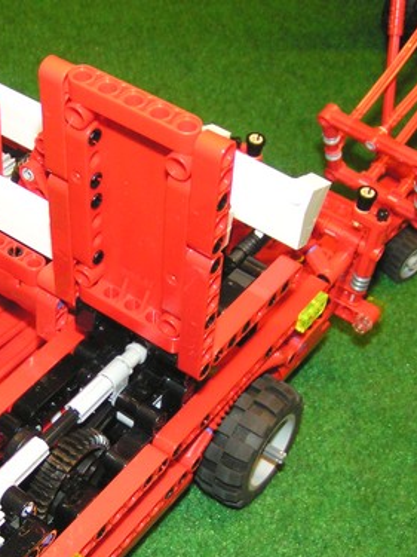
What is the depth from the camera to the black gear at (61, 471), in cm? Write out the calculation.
Edge pixels: (105, 435), (34, 508)
True size parallel to the image plane ≈ 3.2 cm
Apparent size = √((105 - 34)² + (508 - 435)²) = 102 px
Focal length ≈ 1040 px
Depth = focal length · true size / apparent size = 1040 · 3.2 / 102 = 32.6 cm
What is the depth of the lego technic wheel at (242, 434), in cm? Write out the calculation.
Edge pixels: (287, 384), (214, 500)
True size parallel to the image plane ≈ 4.6 cm
Apparent size = √((287 - 214)² + (500 - 384)²) = 137 px
Depth = focal length · true size / apparent size = 1040 · 4.6 / 137 = 34.9 cm
